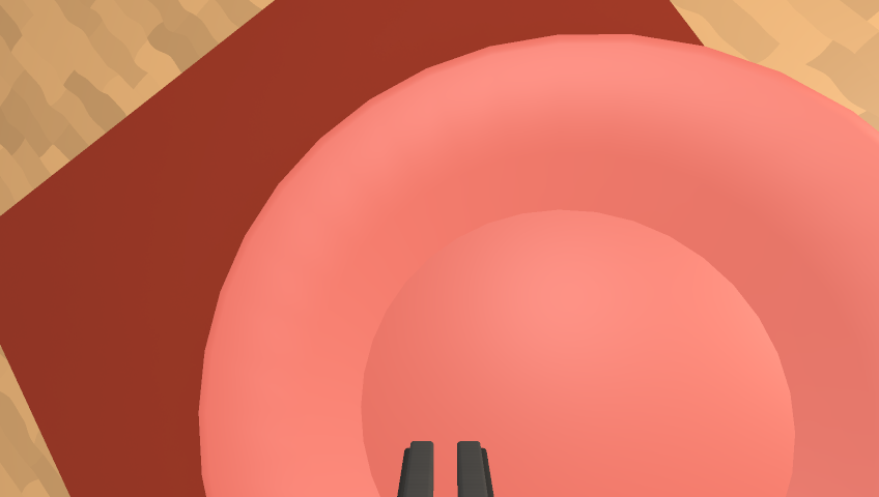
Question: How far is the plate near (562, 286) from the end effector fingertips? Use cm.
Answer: 6.8cm.

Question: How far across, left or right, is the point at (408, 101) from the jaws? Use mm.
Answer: 12mm to the left.

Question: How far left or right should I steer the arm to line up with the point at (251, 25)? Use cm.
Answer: 7.8cm to the left.

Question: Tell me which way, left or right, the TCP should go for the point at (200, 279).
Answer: Left.

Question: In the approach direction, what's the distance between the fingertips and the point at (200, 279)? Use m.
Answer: 0.058m.

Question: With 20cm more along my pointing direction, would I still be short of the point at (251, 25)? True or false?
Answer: False.

